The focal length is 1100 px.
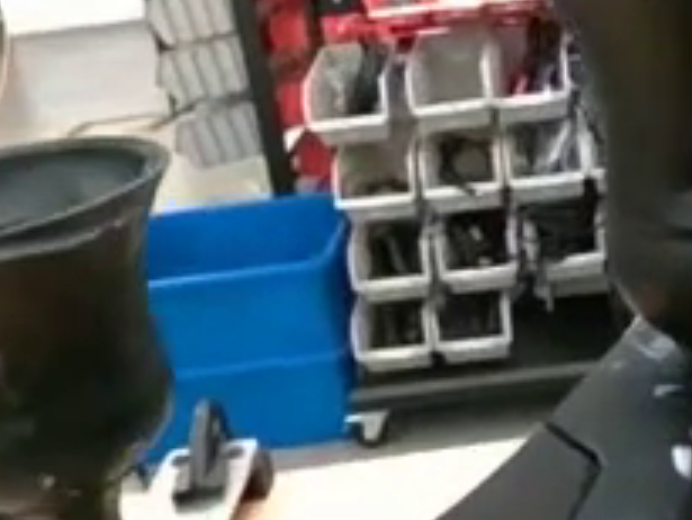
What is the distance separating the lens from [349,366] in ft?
7.256

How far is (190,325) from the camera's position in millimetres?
2210

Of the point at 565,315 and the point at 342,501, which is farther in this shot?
the point at 565,315

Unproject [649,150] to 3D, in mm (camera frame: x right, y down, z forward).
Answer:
(22, -8, 79)

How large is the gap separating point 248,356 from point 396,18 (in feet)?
2.294

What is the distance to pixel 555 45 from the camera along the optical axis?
78.43 inches

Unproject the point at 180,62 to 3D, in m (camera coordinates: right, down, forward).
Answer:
(-0.357, -0.450, 2.606)

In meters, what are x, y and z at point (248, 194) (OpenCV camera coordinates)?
(-0.224, -0.167, 2.838)

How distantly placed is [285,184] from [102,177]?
8.211ft

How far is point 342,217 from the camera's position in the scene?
231.8cm

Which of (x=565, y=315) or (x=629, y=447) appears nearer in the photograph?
(x=629, y=447)

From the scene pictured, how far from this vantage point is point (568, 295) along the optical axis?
2.191m

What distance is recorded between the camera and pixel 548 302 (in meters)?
2.176

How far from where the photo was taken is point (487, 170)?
206.8cm

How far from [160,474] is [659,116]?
1.932 feet

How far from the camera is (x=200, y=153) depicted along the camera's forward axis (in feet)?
8.871

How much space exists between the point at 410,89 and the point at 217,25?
69.0 cm

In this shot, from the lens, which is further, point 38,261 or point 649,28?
point 38,261

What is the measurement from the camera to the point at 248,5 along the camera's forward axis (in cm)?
246.7

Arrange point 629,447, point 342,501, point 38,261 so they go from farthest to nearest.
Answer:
1. point 342,501
2. point 38,261
3. point 629,447

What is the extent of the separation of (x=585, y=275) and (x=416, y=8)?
1.979ft

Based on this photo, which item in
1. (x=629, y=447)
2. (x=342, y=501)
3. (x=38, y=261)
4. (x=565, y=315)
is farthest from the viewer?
(x=565, y=315)

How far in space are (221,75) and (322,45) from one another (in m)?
0.423
